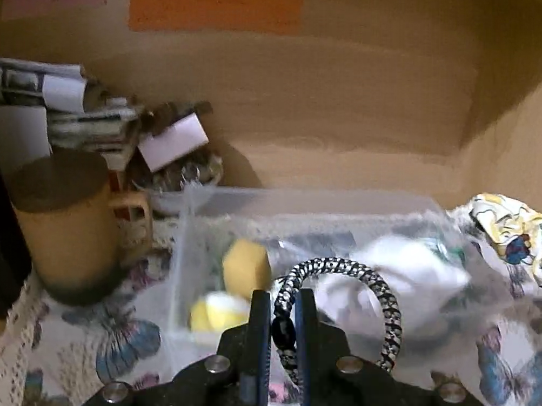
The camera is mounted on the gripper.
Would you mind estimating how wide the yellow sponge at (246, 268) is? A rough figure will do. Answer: Around 3 cm.
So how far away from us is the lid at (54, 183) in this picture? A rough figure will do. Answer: Around 21 cm.
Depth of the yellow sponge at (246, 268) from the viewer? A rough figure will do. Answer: Around 22 cm.
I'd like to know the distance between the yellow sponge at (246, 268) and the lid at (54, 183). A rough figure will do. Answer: Around 16 cm.
